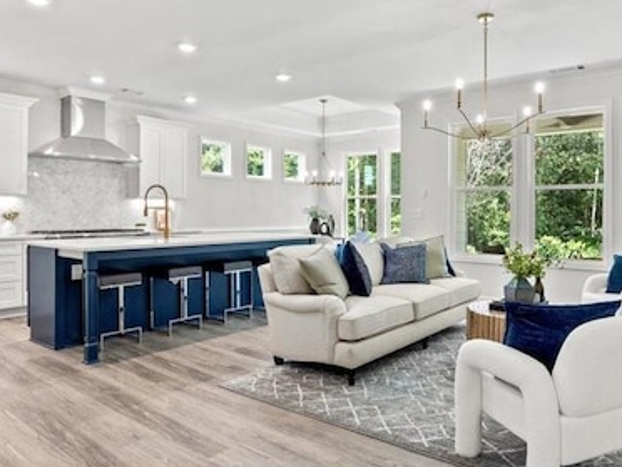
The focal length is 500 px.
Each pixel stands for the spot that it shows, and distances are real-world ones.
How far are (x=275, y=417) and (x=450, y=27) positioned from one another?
3.40 meters

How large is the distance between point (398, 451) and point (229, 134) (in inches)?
282

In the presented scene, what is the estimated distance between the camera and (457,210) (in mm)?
6702

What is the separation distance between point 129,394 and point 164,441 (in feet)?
2.79

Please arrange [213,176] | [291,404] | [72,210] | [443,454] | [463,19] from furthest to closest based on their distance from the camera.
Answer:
1. [213,176]
2. [72,210]
3. [463,19]
4. [291,404]
5. [443,454]

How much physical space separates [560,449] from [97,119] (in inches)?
266

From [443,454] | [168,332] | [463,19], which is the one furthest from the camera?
[168,332]

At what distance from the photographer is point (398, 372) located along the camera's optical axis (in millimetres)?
3834

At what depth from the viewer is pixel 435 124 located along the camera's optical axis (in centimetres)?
679

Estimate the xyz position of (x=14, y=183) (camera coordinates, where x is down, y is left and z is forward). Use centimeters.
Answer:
(-62, 344, 623)

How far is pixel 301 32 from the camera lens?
4400 millimetres

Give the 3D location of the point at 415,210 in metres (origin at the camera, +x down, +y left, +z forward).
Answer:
(-0.35, -1.53, 7.05)

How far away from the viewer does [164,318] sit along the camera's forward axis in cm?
555

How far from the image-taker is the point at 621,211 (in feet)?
17.2

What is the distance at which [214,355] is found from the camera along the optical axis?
448 centimetres

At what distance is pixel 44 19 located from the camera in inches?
170

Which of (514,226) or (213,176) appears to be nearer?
(514,226)

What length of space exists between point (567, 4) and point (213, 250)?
4021 mm

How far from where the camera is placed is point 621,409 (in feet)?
6.85

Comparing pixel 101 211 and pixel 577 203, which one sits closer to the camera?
pixel 577 203

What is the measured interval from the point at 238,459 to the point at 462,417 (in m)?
1.15

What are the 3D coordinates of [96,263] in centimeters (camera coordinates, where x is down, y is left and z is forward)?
(24, 178, 444)

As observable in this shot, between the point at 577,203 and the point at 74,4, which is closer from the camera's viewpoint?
the point at 74,4
